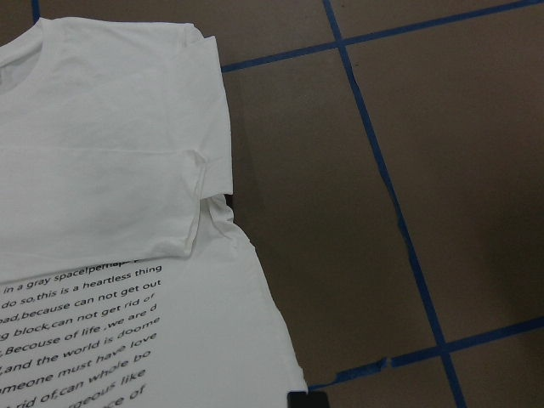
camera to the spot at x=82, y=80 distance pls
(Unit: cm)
51.2 cm.
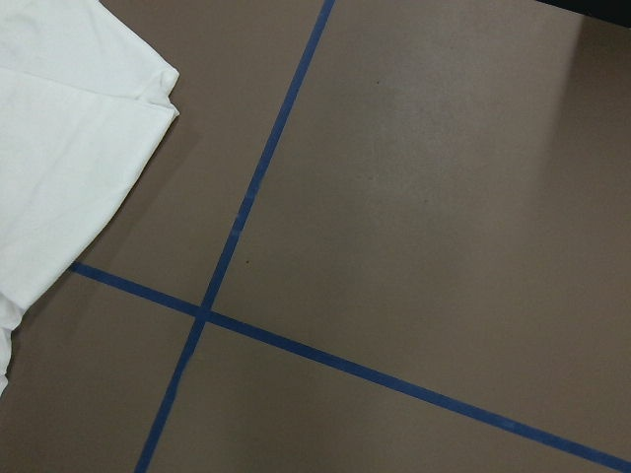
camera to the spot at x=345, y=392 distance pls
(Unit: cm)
39.3 cm.
